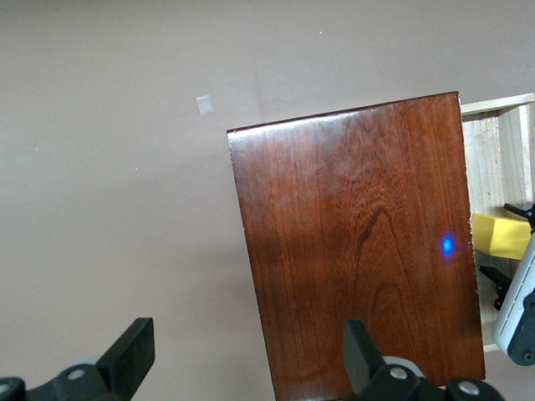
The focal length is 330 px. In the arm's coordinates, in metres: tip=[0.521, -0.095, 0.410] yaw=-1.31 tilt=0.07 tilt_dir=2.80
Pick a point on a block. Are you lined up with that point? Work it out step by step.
Block: pixel (500, 236)
Spot straight below the gripper: (268, 232)
Offset right in the picture ≈ 0.288 m
Offset up in the picture ≈ -0.020 m
Picture right, in the arm's axes = (cos(yaw), sin(yaw)) = (cos(-1.31), sin(-1.31)) = (0.258, -0.966)
Picture up, in the arm's axes = (-sin(yaw), cos(yaw)) = (0.966, 0.258)
Move = offset right × picture right + offset up × picture up = 0.288 × (0.258, -0.966) + (-0.020) × (0.966, 0.258) = (0.055, -0.283) m
New position = tip + move = (0.521, -0.095) + (0.055, -0.283) = (0.576, -0.378) m
Length of the move = √(0.055² + (-0.283)²) = 0.288 m
Lined up (within 0.02 m)? 0.288 ≥ 0.02, so no
